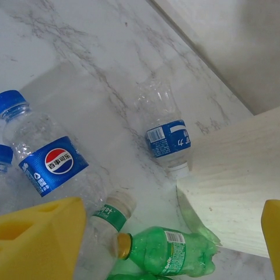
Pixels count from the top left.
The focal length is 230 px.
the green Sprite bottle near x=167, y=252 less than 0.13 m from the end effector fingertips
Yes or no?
No.
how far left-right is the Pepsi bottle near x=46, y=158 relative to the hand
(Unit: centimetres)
12.6 cm left.
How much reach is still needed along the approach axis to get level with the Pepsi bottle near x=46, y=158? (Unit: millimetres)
115 mm.
